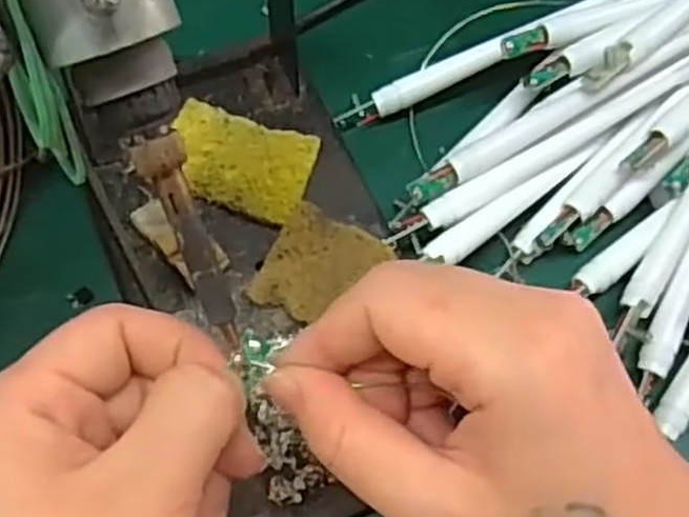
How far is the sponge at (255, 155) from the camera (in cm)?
32.4
